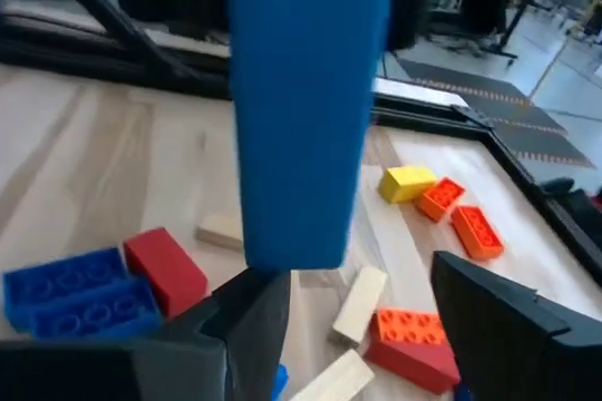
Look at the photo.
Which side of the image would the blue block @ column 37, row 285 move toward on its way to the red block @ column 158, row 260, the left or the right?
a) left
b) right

b)

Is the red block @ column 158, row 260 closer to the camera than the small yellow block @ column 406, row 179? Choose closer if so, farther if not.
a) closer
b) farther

a)

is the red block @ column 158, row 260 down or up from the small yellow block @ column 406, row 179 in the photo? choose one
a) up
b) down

b)

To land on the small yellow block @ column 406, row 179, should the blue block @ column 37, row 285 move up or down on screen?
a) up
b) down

a)

